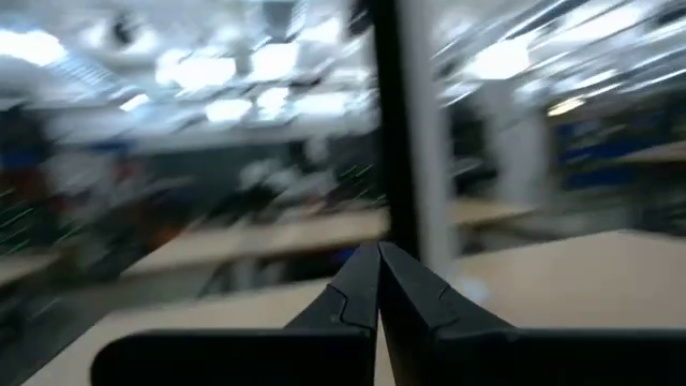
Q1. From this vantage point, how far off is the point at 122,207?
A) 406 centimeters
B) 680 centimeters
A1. A

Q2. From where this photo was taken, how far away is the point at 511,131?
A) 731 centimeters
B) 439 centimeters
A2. B

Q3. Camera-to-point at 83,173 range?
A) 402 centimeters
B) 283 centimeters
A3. A

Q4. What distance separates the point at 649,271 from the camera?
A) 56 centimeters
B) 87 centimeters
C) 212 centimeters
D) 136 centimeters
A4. B

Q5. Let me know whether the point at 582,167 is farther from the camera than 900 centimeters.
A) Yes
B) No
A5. B

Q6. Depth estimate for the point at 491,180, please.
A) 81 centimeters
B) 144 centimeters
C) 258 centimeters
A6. C

